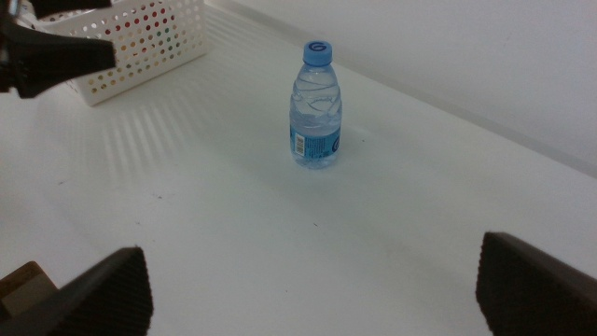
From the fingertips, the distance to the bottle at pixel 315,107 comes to 40.1 cm.
